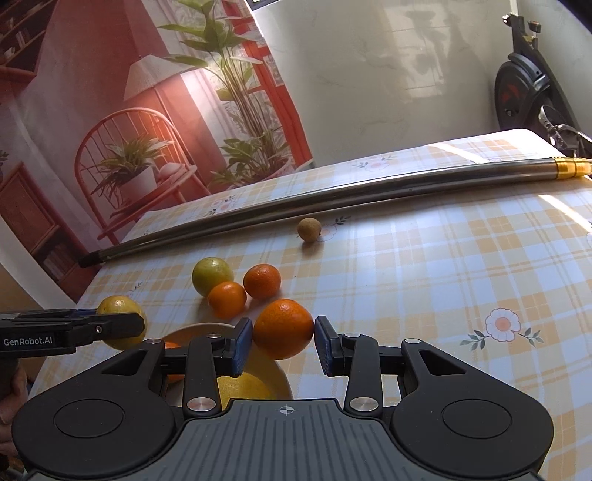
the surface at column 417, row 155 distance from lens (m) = 0.373
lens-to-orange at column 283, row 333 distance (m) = 0.131
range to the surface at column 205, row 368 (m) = 0.075
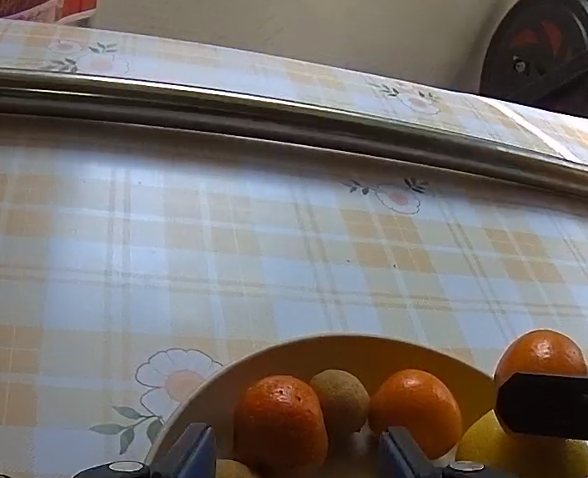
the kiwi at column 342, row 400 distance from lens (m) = 0.230
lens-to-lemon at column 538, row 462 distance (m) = 0.192
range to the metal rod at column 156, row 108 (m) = 0.363
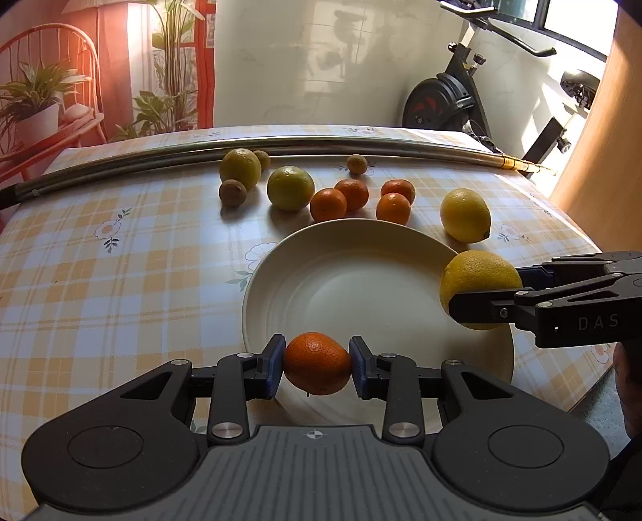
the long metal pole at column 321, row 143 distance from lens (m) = 0.380
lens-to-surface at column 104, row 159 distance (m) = 0.302
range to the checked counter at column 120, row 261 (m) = 0.227
